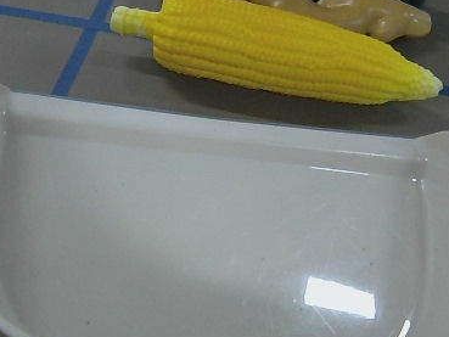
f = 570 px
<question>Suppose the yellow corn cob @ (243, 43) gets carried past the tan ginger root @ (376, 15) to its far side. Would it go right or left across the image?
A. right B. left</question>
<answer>A</answer>
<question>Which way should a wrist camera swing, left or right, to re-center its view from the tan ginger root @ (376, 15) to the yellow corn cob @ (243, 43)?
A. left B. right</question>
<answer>A</answer>
